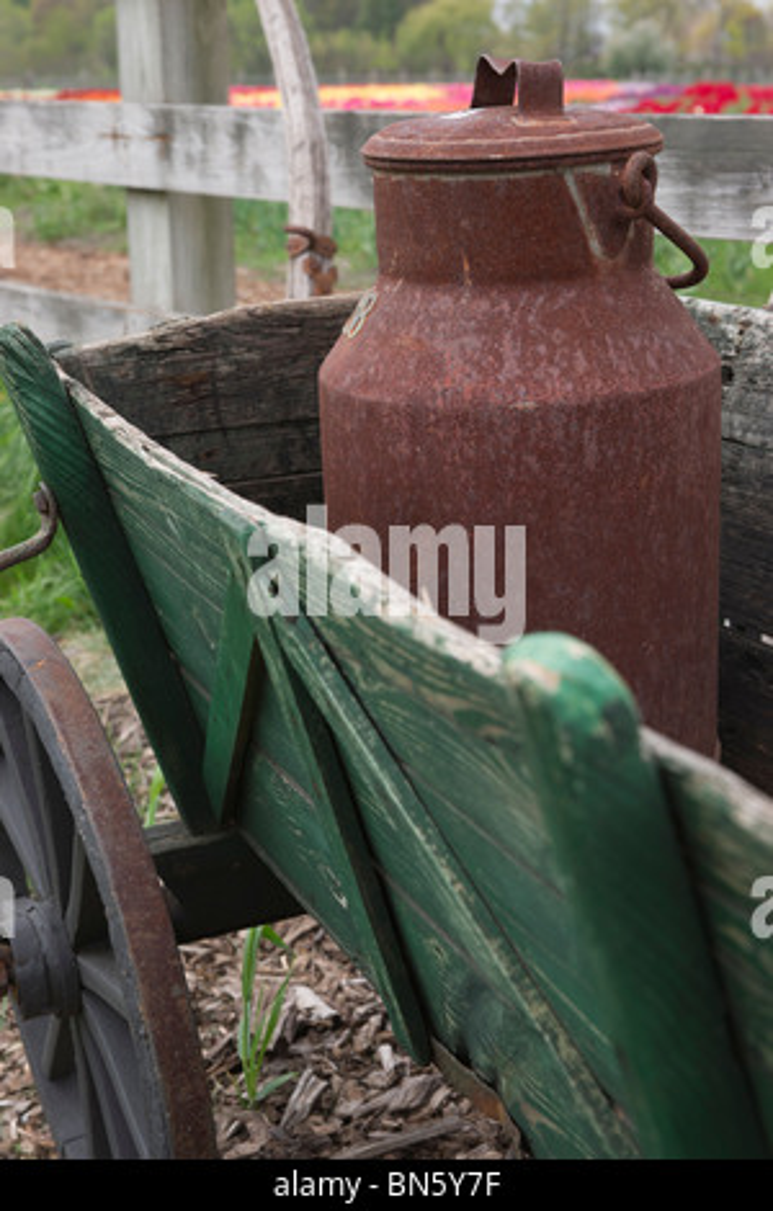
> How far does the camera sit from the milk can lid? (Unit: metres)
1.82 meters
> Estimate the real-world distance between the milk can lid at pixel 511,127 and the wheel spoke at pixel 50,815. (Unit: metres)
0.71 meters
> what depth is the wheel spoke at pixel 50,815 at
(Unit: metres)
2.01 meters
